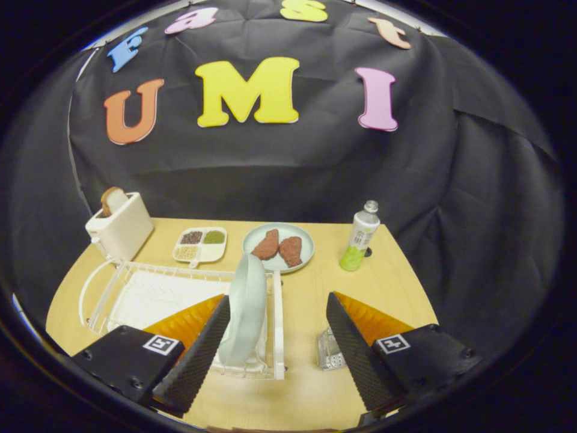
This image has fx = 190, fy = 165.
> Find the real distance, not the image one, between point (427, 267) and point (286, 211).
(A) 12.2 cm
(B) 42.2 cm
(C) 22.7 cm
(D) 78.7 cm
(D)
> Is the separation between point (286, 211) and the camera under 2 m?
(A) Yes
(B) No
(A)
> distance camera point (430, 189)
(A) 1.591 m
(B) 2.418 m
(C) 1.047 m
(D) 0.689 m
(D)
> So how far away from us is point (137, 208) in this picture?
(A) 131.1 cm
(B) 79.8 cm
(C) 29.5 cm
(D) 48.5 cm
(D)
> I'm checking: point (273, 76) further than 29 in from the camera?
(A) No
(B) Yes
(A)
